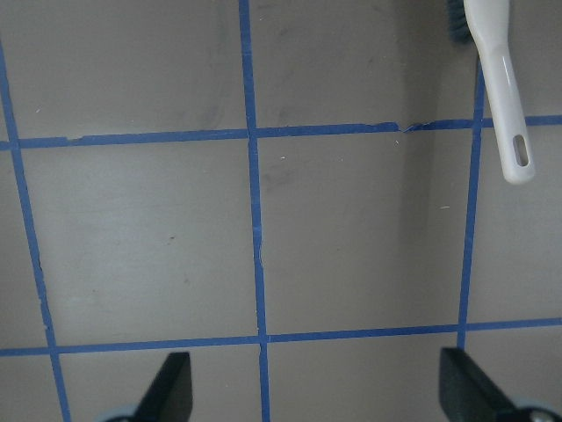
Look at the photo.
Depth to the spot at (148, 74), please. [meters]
Somewhere near 0.404 meters.
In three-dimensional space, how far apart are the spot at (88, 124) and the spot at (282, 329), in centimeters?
Around 30.7 centimeters.
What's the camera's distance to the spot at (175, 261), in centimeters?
The camera is 45.4 centimeters from the spot at (175, 261).
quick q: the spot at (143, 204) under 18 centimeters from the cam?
No.
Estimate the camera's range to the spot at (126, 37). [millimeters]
The camera is 395 millimeters from the spot at (126, 37).
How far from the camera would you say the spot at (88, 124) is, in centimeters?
Estimated at 41.4 centimeters.
